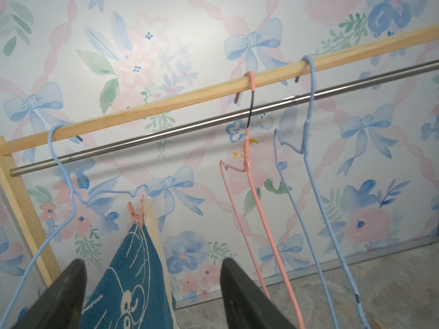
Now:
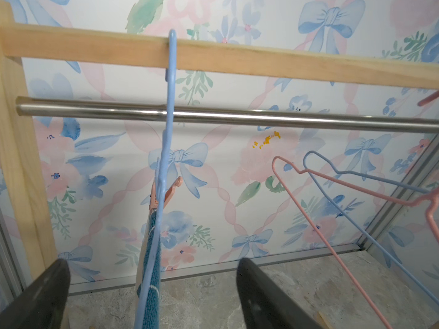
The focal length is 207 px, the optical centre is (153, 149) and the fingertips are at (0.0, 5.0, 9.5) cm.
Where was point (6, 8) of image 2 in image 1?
[0, 138]
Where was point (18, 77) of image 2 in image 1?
[9, 161]
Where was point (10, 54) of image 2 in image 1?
[3, 154]
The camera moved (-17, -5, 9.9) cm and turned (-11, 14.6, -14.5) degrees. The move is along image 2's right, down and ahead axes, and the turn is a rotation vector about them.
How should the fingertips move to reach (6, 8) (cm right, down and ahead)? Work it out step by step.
Same point in image 1: (0, 138)
Lens distortion: small
With the camera's turn undone = (0, 138) rotated by (11, -14.6, 14.5) degrees = (-99, 28)
Shift in x = -99 - 6 = -105 px
Pixels from centre = -99 - 153 = -252 px
Depth = (focal length * move right - pixels from centre * move ahead) / shift = (207 * (-17) - (-252) * 9.9) / (-105) = (-3519 - (-2494.8)) / (-105) = -1024.2 / (-105) = 9.8 cm
Right of the camera ~ -7.0 cm
Down from the camera ~ -6.3 cm
From the fingertips = (right, down, depth) - fingertips = (-7.0, -6.3, 9.8) - (0.0, 5.0, 9.5) = (-7.0, -11.3, 0.3) cm
If I closed now, would that point be between the fingertips? no
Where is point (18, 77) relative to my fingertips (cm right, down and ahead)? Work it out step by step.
Same point in image 1: (9, 161)
Lens distortion: small
With the camera's turn undone = (9, 161) rotated by (11, -14.6, 14.5) degrees = (-87, 64)
Shift in x = -87 - 18 = -105 px
Pixels from centre = -87 - 153 = -240 px
Depth = (focal length * move right - pixels from centre * move ahead) / shift = (207 * (-17) - (-240) * 9.9) / (-105) = (-3519 - (-2376)) / (-105) = -1143 / (-105) = 10.9 cm
Right of the camera ~ -7.1 cm
Down from the camera ~ -3.6 cm
From the fingertips = (right, down, depth) - fingertips = (-7.1, -3.6, 10.9) - (0.0, 5.0, 9.5) = (-7.1, -8.6, 1.4) cm
If I closed now, would that point be between the fingertips? no
